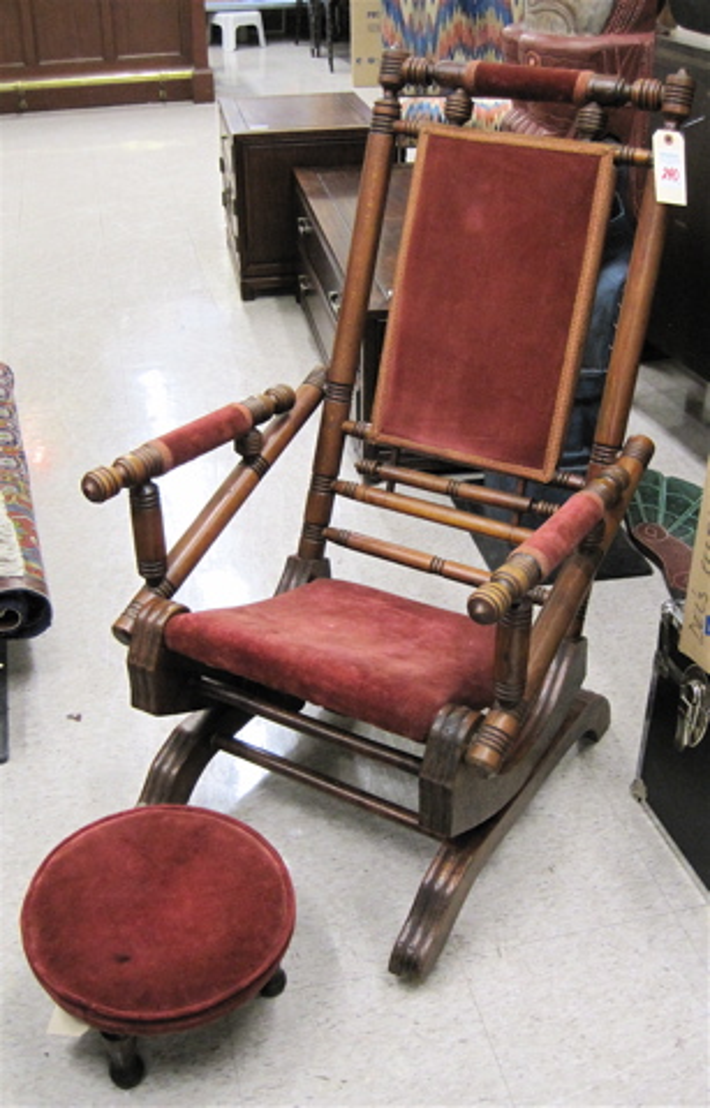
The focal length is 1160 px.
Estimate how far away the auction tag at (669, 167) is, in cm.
172.4
